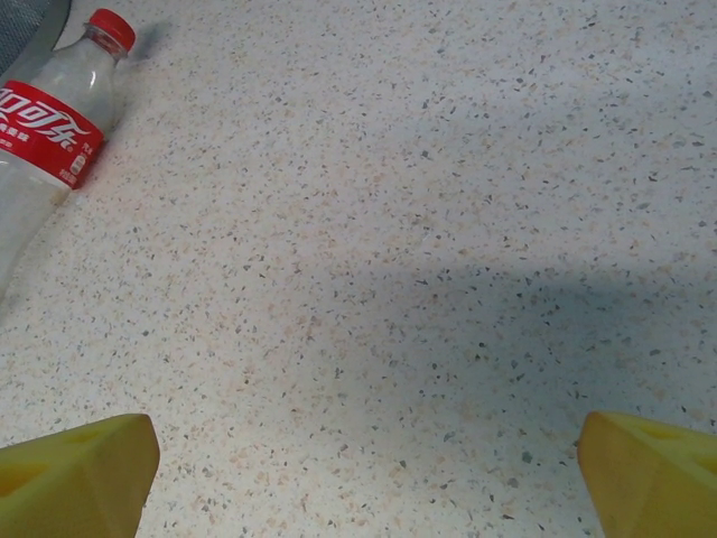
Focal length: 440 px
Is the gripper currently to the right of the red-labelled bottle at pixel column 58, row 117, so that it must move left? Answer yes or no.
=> Yes.
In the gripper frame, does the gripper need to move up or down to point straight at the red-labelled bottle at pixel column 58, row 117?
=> Up.
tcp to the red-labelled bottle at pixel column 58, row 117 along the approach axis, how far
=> 23.0 centimetres.
